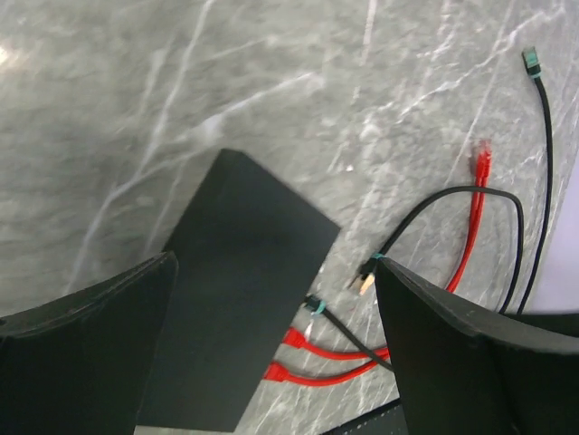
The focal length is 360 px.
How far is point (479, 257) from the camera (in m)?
0.473
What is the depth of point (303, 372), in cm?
30.5
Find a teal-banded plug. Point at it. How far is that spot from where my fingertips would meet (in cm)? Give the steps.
Where the fingertips would meet: pixel (274, 262), depth ≈ 14.9 cm
Teal-banded plug: pixel (529, 53), depth ≈ 42.7 cm
Ahead = object depth - fingertip depth = 42.7 - 14.9 = 27.8 cm
Right of the fingertips ≈ 30.0 cm
Down from the fingertips ≈ -22.0 cm
Straight-line distance = √(ahead² + right² + down²) = √(27.8² + 30.0² + (-22.0)²) = 46.4 cm
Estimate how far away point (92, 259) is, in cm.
18.2
